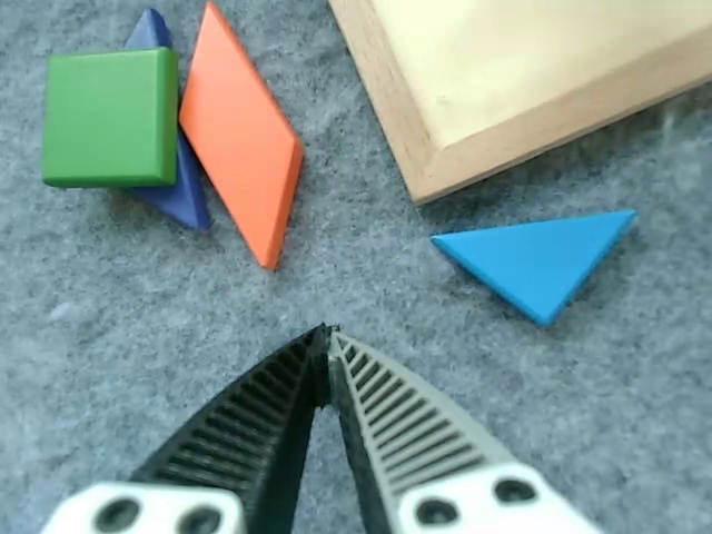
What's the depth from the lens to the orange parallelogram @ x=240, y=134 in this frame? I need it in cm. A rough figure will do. ~13 cm
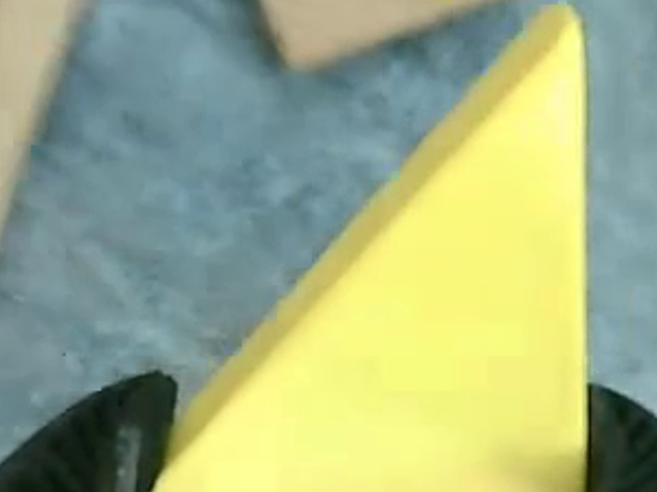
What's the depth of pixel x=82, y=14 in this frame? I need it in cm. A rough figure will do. ~13 cm
